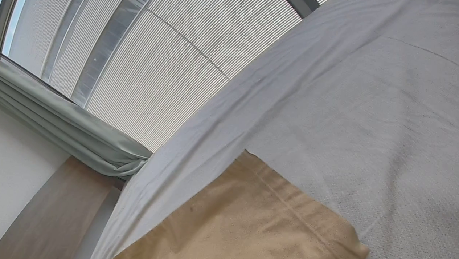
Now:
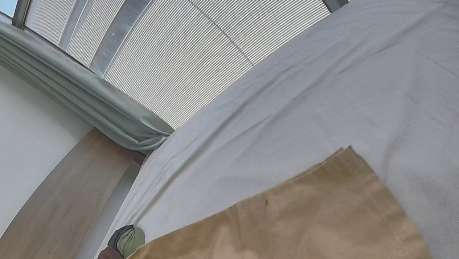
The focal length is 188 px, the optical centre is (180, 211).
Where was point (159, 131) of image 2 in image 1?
[137, 156]
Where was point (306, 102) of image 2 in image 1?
[282, 114]
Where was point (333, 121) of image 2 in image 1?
[316, 133]
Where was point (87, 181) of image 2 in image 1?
[65, 211]
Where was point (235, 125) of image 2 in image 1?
[207, 146]
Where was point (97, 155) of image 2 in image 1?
[74, 183]
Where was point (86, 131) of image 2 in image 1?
[63, 159]
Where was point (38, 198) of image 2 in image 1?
[14, 232]
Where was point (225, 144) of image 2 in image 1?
[197, 168]
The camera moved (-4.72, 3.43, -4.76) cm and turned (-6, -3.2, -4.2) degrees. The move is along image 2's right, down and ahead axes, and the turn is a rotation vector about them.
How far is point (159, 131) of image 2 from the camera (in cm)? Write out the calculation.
In image 1: (137, 156)
Lens distortion: small
With the camera's turn undone = (137, 156) rotated by (6, 3.2, 4.2) degrees = (151, 132)
Shift in x = 151 - 159 = -8 px, too small to triangulate
Depth ≈ 128.9 cm
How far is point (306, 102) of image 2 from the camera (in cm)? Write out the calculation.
In image 1: (282, 114)
Lens distortion: too large to triangulate
Depth ≈ 31.2 cm
